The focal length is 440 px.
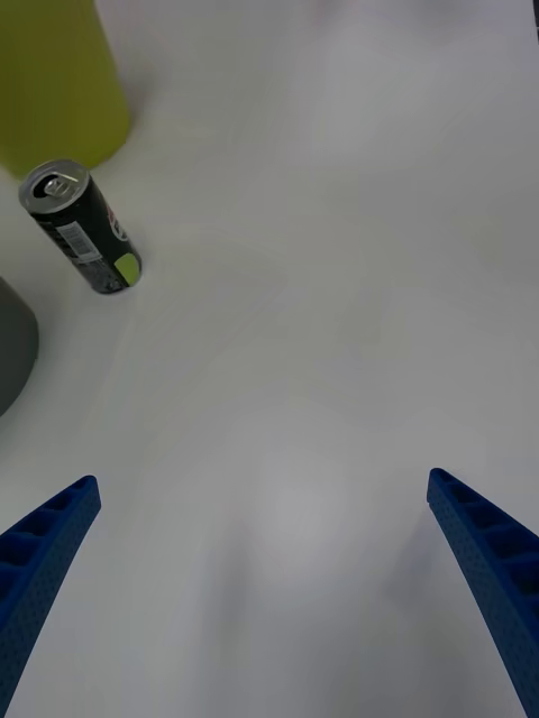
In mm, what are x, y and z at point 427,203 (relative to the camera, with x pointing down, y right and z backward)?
(-138, 139, -383)

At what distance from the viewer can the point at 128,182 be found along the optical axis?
0.450m

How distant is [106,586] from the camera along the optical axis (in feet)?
0.944

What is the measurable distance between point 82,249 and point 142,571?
235 mm

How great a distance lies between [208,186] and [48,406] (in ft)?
0.821

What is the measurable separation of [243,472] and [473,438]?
0.517ft

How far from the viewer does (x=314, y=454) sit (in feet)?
1.000

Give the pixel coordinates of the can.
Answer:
(82, 227)

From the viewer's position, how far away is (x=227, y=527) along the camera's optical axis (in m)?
0.292

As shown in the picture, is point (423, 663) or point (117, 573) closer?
point (423, 663)

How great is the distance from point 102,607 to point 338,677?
0.152m

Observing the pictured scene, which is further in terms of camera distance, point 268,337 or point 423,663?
point 268,337

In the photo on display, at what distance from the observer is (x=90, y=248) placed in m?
0.334

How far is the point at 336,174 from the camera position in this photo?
0.413 metres

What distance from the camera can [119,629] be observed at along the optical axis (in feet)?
0.905

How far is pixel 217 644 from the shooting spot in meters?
0.265

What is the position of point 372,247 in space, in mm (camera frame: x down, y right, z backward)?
(-96, 88, -371)

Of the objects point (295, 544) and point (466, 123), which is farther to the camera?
point (466, 123)
